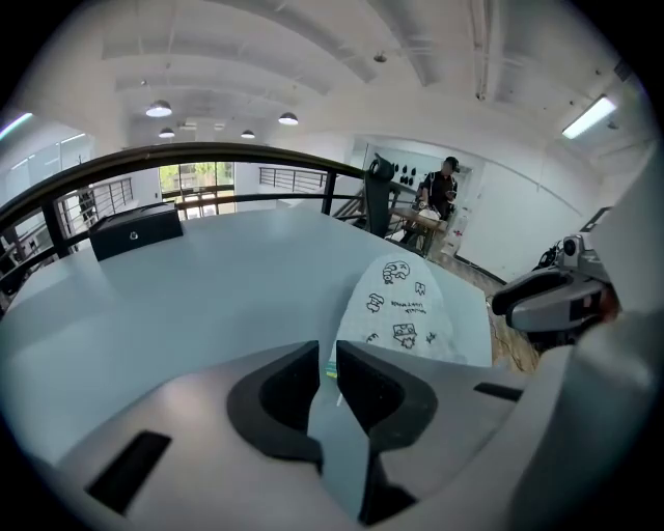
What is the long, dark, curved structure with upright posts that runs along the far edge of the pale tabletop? It is a railing.
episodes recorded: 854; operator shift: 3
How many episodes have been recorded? 854 episodes have been recorded.
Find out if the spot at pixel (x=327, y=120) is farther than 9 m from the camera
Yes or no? no
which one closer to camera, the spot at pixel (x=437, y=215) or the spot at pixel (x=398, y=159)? spot at pixel (x=437, y=215)
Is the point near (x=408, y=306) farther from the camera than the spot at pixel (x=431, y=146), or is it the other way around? spot at pixel (x=431, y=146)
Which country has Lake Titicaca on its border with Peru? Bolivia shares Lake Titicaca with Peru.
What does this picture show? A fisheye view from a gripper with dark jaws over a pale table holding a white item with black doodles, with a black box, a railing and a person in a bright room behind.
